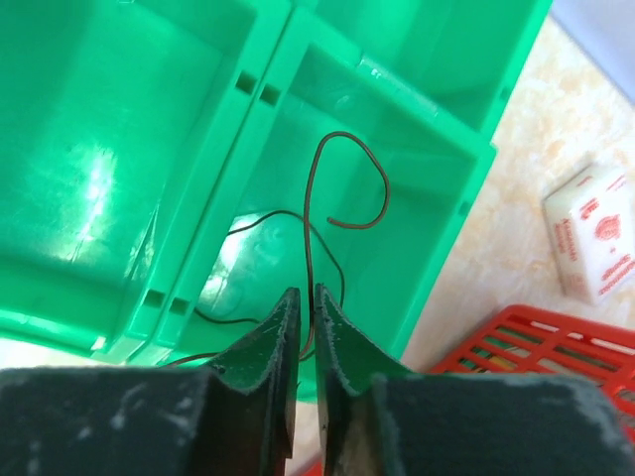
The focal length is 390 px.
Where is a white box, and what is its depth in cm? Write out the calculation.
Position in the image: (593, 238)
Endpoints: (579, 171), (610, 294)
Apparent size = sqrt((610 - 579)^2 + (294 - 171)^2) = 127 px
Actual size: about 11.7 cm
Depth = focal length * actual size / apparent size = 390 * 11.7 / 127 = 35.9 cm
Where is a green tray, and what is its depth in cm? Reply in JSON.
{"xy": [427, 228], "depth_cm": 20.7}
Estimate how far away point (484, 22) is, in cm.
22.4
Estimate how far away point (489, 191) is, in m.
0.312
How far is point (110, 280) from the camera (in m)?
0.213
